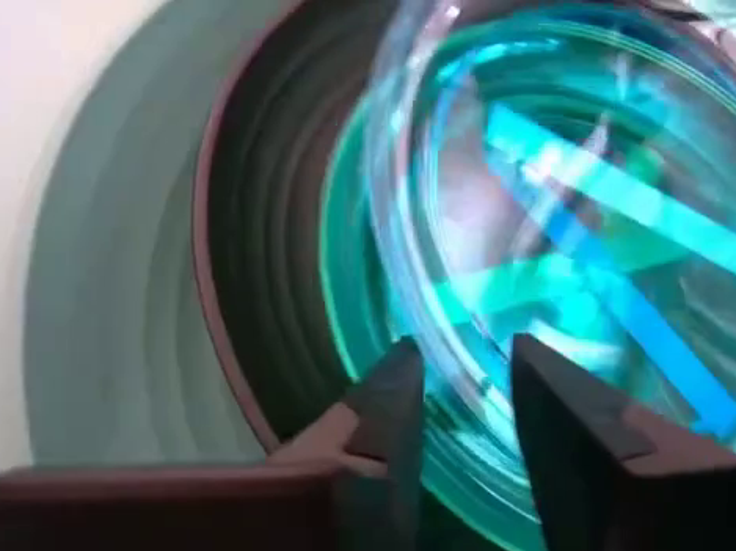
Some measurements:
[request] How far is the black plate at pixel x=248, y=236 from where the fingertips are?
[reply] Around 6.0 centimeters to the black plate at pixel x=248, y=236.
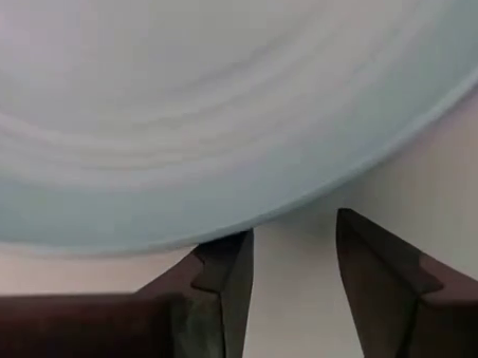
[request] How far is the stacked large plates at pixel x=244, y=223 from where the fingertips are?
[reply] Around 2.5 centimeters to the stacked large plates at pixel x=244, y=223.
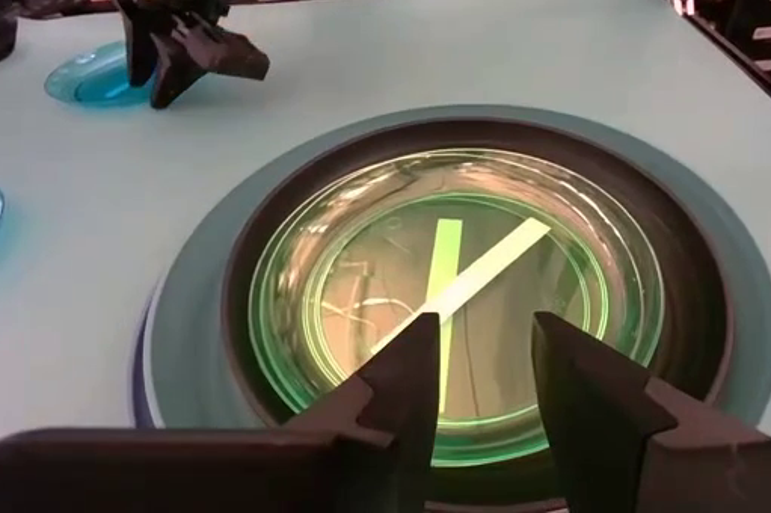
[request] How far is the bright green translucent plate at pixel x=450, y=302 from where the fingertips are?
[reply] Around 8.9 centimeters to the bright green translucent plate at pixel x=450, y=302.
